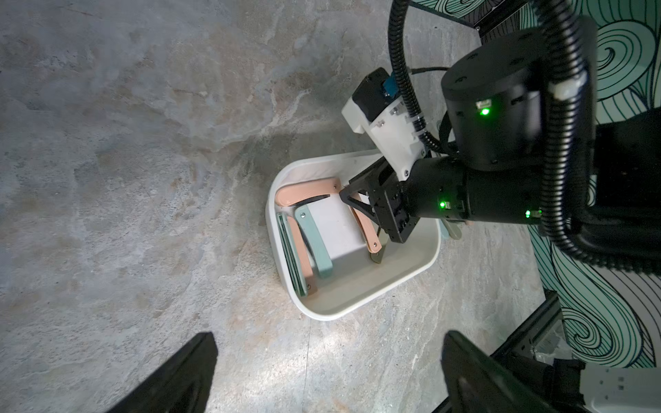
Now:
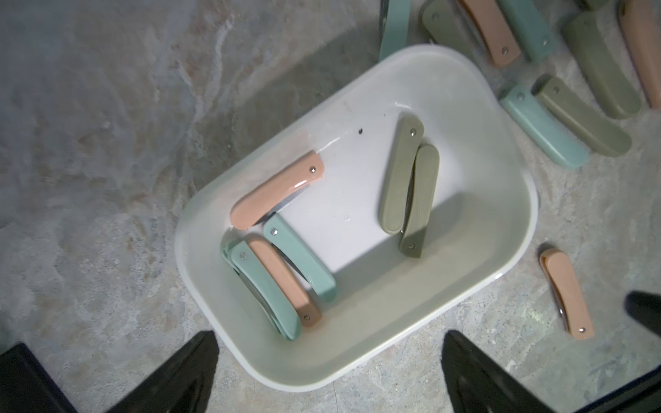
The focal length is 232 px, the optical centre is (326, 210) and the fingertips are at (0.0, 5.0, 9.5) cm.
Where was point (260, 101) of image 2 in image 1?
[312, 136]
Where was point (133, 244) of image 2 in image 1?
[179, 183]
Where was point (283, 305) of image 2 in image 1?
[301, 268]
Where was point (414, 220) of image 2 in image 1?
[380, 240]
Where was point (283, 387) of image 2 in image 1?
[309, 314]
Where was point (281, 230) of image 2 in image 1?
[307, 216]
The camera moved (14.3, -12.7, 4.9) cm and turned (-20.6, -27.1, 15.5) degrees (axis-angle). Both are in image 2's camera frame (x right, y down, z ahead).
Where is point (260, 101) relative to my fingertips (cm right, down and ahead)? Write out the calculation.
Same point in image 1: (312, 136)
Lens distortion: small
With the camera's turn undone = (312, 136) rotated by (20.6, 27.1, -15.5) degrees = (397, 8)
Parallax in x = 397 − 260 = 137 px
Pixels from centre = 397 − 326 = 71 px
Depth = (focal length × move right − pixels from centre × move ahead) ÷ parallax = (232 × 14.3 − 71 × 4.9) ÷ 137 = (3317.6 − 347.9) ÷ 137 = 2969.7 ÷ 137 = 21.7 cm
Right of the camera ≈ -6.2 cm
Down from the camera ≈ -9.6 cm
From the fingertips = (right, down, depth) − fingertips = (-6.2, -9.6, 21.7) − (0.0, 5.0, 9.5) = (-6.2, -14.6, 12.2) cm
If I closed now, would that point be between the fingertips? no
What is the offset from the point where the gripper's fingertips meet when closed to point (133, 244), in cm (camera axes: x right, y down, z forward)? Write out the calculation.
Same point in image 1: (179, 183)
Lens distortion: small
With the camera's turn undone = (179, 183) rotated by (20.6, 27.1, -15.5) degrees = (286, 127)
Parallax in x = 286 − 133 = 153 px
Pixels from centre = 286 − 326 = -40 px
Depth = (focal length × move right − pixels from centre × move ahead) ÷ parallax = (232 × 14.3 − (-40) × 4.9) ÷ 153 = (3317.6 − (-196)) ÷ 153 = 3513.6 ÷ 153 = 23.0 cm
Right of the camera ≈ -19.1 cm
Down from the camera ≈ 3.1 cm
From the fingertips = (right, down, depth) − fingertips = (-19.1, 3.1, 23.0) − (0.0, 5.0, 9.5) = (-19.1, -1.9, 13.5) cm
If I closed now, would that point be between the fingertips? no
